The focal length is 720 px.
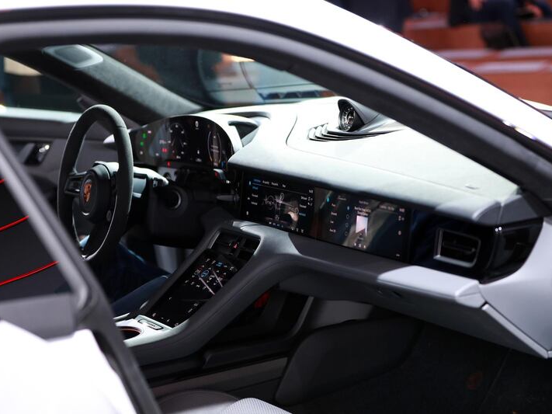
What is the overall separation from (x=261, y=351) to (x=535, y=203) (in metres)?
0.87

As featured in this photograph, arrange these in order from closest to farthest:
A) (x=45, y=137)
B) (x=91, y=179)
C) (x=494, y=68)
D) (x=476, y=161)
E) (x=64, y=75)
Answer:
(x=476, y=161) < (x=91, y=179) < (x=64, y=75) < (x=45, y=137) < (x=494, y=68)

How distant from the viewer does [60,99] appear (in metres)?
2.82

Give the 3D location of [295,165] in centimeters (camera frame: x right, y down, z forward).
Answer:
(4, -9, 164)

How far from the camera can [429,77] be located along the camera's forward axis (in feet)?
3.42

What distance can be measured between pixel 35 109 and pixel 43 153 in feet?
1.12

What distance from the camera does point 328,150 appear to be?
1.65 meters

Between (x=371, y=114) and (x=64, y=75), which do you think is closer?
(x=371, y=114)

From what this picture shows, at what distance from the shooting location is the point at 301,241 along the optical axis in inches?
64.4

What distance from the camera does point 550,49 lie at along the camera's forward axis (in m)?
6.91

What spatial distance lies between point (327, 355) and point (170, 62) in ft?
3.55

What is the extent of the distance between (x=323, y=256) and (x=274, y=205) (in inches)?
8.8

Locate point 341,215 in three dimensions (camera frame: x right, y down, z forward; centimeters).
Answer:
(14, 2, 155)

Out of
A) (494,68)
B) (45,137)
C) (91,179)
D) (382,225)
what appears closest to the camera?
(382,225)

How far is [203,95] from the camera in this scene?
7.70 ft

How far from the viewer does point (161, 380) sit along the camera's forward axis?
1698 mm

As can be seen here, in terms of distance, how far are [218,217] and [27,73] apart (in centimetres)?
118

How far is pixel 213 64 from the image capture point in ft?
7.46

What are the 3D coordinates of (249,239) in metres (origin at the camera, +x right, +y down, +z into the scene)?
(-0.07, 0.08, 1.81)

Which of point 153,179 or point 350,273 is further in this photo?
point 153,179

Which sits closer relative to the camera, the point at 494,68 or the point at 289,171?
the point at 289,171

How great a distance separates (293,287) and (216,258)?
0.79 ft

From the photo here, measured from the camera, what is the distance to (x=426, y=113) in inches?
41.6
